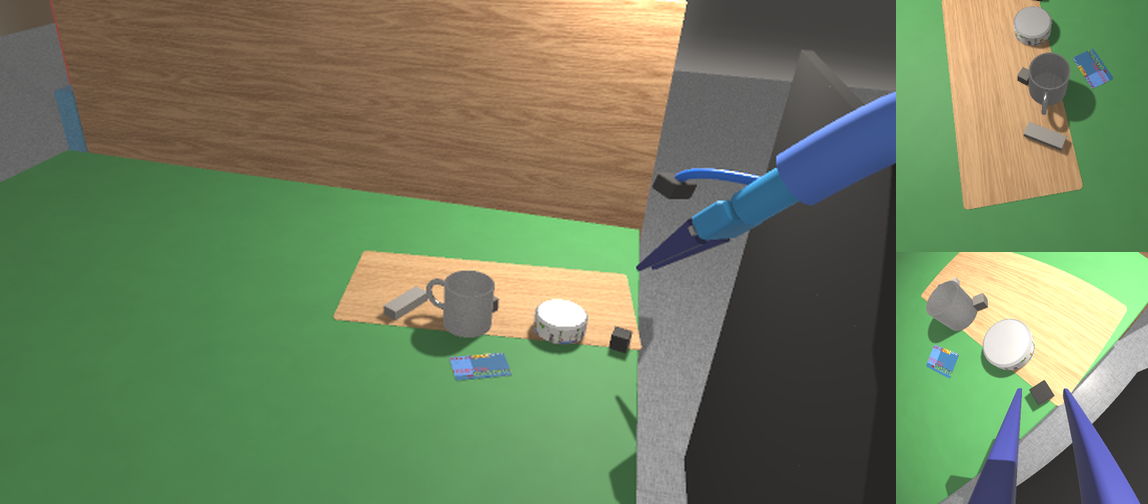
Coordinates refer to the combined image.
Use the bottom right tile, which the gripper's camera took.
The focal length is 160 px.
As the crow flies, the card at pixel [942, 360] to the mug at pixel [956, 311] is 0.117m.
As the crow flies, the can at pixel [1008, 344] to the block at pixel [1042, 392] is 0.090m.
As the crow flies, the spot at [1056, 324] to the spot at [918, 299] is 0.429m.
As the crow flies, the spot at [1019, 460] to the spot at [1127, 301] is 0.914m.
As the crow flies, the spot at [960, 277] to the spot at [1062, 463] is 0.790m.
For the spot at [1137, 416] versus the card at pixel [942, 360], the deeper object is the spot at [1137, 416].
As far as I can tell, the mug at pixel [956, 311] is 0.262m from the camera.
Of the spot at [1062, 463] and the can at pixel [1008, 344], the one with the larger depth is the spot at [1062, 463].
